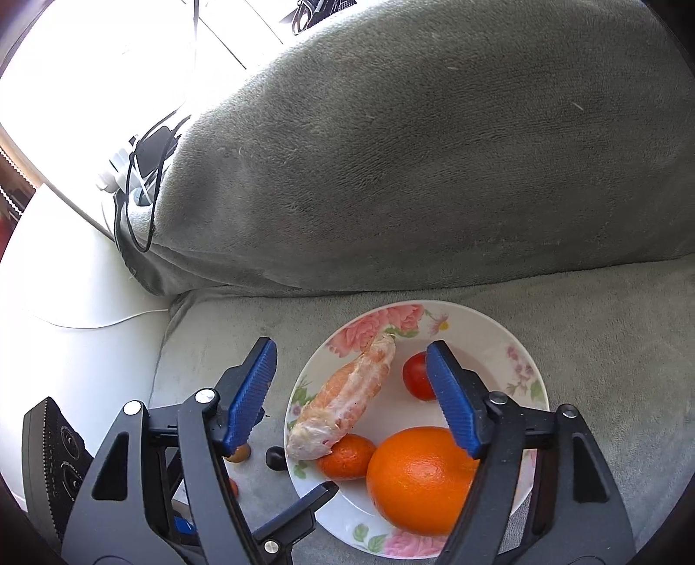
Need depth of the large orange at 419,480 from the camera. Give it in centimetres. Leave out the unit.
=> 9.2
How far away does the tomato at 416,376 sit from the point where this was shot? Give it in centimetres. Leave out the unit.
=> 15.5
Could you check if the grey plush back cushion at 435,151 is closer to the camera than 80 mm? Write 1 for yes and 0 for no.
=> 0
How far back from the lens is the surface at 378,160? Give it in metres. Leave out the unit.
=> 0.113
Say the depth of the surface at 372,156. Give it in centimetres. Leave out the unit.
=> 11.2
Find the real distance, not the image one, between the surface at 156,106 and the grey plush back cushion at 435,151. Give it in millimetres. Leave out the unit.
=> 677
